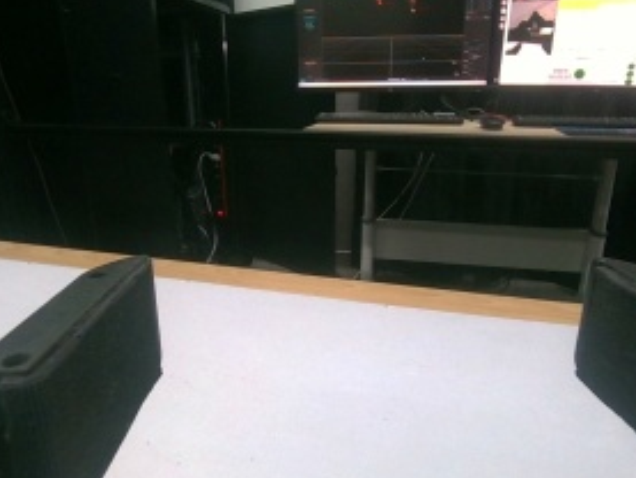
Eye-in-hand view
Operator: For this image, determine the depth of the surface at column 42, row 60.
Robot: Depth: 140.8 centimeters.
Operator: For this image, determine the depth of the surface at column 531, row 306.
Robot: Depth: 49.7 centimeters.
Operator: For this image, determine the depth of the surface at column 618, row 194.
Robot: Depth: 216.9 centimeters.
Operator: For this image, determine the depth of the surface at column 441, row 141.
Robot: Depth: 110.2 centimeters.
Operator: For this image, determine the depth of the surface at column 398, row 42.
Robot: Depth: 168.6 centimeters.
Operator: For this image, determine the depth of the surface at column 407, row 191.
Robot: Depth: 234.0 centimeters.
